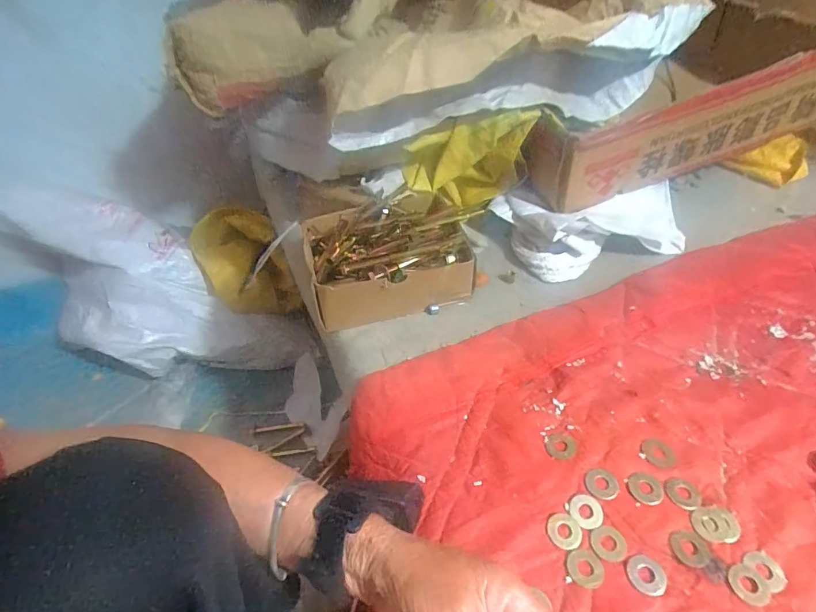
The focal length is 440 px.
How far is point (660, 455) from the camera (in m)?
0.357
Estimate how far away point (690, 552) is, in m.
0.307
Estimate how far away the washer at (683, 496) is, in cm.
33.8
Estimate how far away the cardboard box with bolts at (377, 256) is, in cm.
53.4
